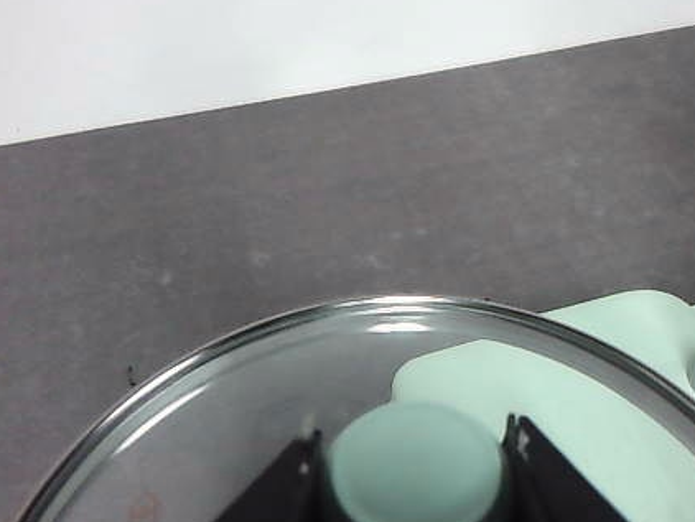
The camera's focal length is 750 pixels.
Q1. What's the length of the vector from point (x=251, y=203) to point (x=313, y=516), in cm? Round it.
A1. 51 centimeters

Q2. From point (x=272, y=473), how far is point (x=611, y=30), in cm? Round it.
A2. 73 centimeters

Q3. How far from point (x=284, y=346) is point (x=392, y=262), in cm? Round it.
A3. 36 centimeters

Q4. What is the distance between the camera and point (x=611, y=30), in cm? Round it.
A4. 73 centimeters

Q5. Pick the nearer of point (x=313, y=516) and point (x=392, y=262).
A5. point (x=313, y=516)

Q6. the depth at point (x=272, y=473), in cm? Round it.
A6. 10 centimeters

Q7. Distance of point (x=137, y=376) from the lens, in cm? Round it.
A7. 48 centimeters

